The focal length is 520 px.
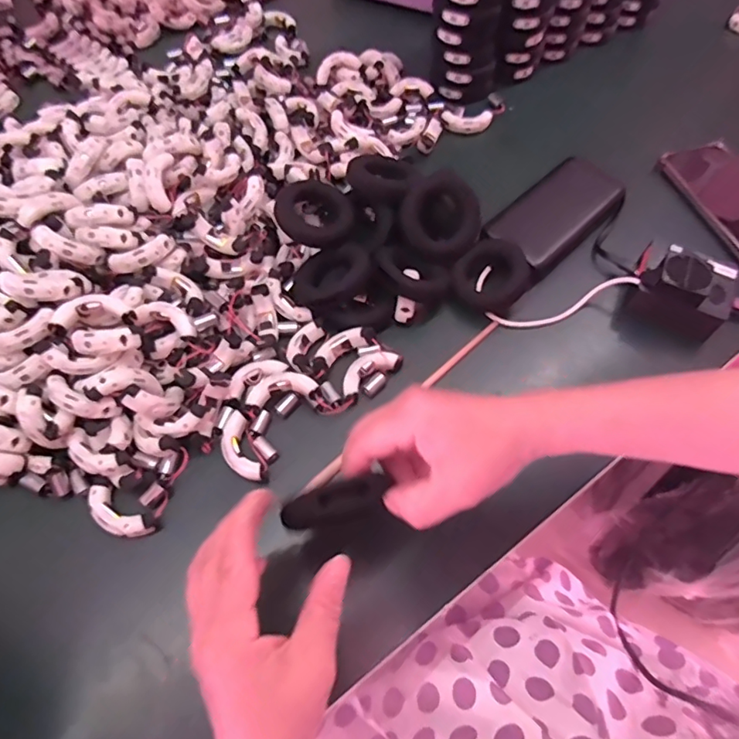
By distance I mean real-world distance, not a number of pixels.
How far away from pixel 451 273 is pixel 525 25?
334mm

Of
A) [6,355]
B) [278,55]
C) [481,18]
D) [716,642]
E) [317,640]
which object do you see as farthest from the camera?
[716,642]

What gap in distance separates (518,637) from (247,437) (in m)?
0.277

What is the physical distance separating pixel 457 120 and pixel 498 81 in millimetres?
87

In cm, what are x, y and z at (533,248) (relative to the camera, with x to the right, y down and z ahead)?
(15.4, -11.3, 48.4)

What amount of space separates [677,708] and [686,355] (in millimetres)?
296

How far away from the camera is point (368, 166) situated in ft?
1.627

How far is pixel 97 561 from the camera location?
19.02 inches

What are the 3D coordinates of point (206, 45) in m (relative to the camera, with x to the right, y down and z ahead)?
(-0.205, -0.406, 0.648)

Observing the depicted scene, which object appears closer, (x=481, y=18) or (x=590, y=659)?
(x=590, y=659)

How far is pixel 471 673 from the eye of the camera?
0.400 m

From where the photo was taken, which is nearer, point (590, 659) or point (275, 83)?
point (590, 659)

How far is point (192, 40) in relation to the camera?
649mm

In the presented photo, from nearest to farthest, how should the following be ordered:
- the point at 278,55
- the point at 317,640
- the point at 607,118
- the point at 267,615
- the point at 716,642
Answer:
the point at 317,640, the point at 267,615, the point at 278,55, the point at 607,118, the point at 716,642

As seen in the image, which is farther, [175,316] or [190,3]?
[190,3]

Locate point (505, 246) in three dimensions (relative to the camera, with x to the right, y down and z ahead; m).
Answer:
(0.125, -0.114, 0.479)

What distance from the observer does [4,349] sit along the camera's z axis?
0.381 metres

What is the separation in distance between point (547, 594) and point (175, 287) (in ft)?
1.458

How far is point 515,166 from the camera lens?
23.78 inches

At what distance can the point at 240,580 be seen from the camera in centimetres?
25.8

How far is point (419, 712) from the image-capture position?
405 mm

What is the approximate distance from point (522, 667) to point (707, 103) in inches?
32.82

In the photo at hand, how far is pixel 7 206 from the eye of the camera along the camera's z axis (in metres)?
0.430
